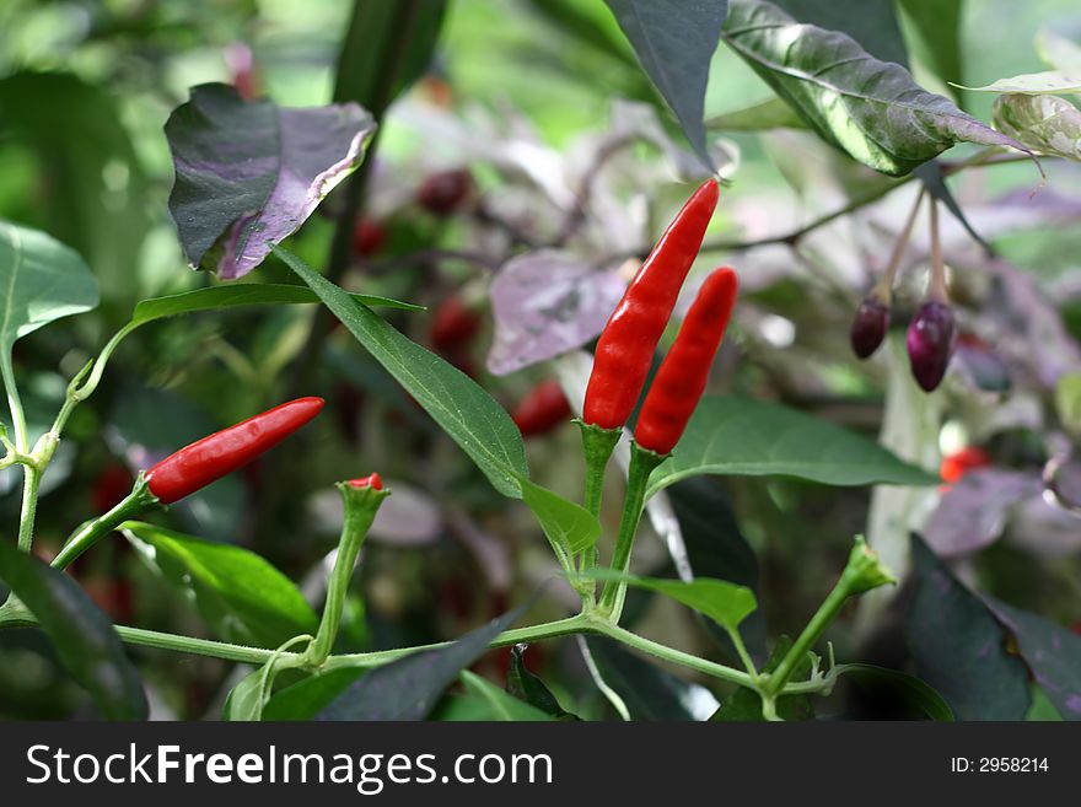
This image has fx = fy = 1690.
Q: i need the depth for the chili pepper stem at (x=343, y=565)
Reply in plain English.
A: Seen from the camera, the chili pepper stem at (x=343, y=565) lies at a depth of 20.4 cm.
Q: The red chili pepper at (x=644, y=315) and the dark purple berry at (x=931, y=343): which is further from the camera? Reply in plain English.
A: Given the red chili pepper at (x=644, y=315) and the dark purple berry at (x=931, y=343), the farther one from the lens is the dark purple berry.
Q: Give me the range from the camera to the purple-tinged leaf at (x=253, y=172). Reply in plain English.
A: Relative to the camera, the purple-tinged leaf at (x=253, y=172) sits at a depth of 22.9 cm.
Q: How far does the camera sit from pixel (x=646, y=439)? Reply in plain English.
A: Pixel (x=646, y=439) has a depth from the camera of 21.3 cm.
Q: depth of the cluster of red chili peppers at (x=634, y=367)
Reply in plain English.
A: Looking through the camera, the cluster of red chili peppers at (x=634, y=367) is about 21.3 cm away.
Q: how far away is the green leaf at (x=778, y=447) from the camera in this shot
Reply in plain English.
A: From where the picture was taken, the green leaf at (x=778, y=447) is about 25.6 cm away.
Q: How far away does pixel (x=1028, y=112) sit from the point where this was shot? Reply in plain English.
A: Pixel (x=1028, y=112) is at a depth of 22.6 cm.
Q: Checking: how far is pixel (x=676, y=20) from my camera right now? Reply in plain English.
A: Looking through the camera, pixel (x=676, y=20) is about 21.5 cm away.
